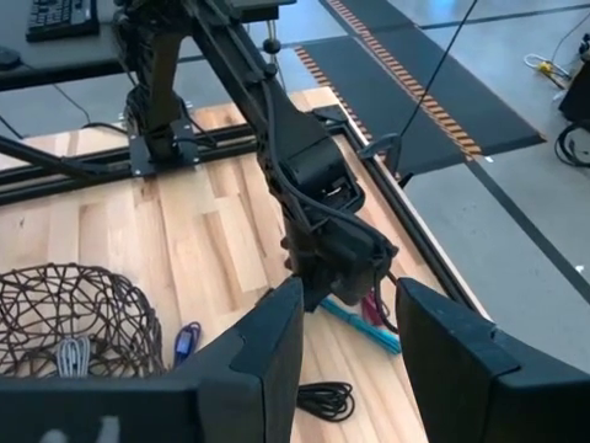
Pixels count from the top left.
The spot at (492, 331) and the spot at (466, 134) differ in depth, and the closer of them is the spot at (492, 331).
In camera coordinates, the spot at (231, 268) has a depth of 25.0 inches.
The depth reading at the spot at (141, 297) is 19.1 inches.
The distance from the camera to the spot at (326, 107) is 35.1 inches.
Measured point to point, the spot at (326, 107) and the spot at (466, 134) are 65.0 inches apart.
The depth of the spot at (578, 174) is 80.2 inches.
